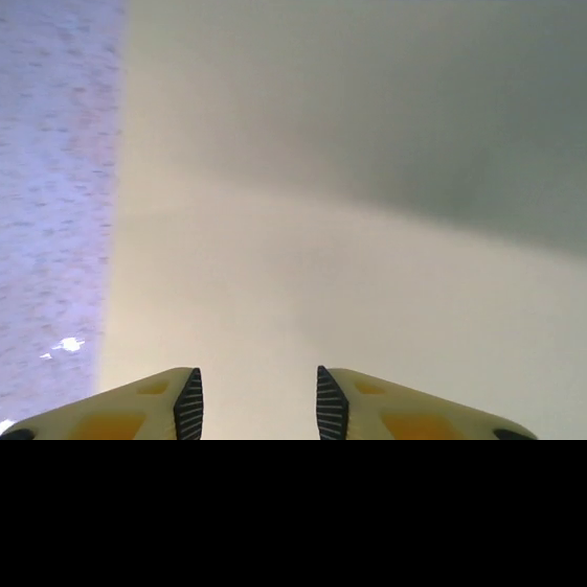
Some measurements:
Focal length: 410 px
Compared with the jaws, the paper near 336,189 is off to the right.
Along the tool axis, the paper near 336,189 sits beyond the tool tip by 0.067 meters.
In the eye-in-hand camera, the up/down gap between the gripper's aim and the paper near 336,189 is 0.023 meters up.
